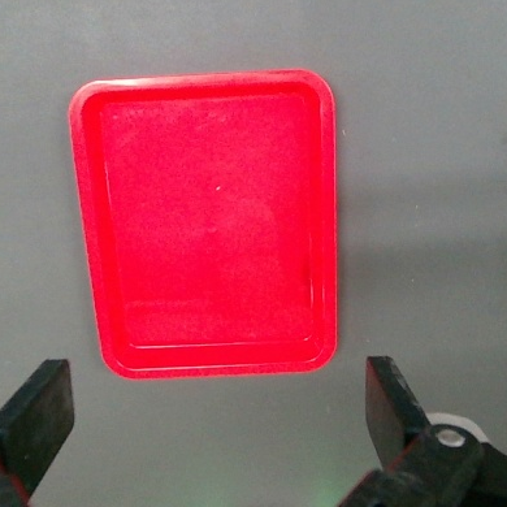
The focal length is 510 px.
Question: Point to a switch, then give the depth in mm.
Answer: No switch visible.

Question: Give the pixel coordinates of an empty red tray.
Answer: 208,221

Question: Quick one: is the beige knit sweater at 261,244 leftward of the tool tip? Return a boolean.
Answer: Not visible.

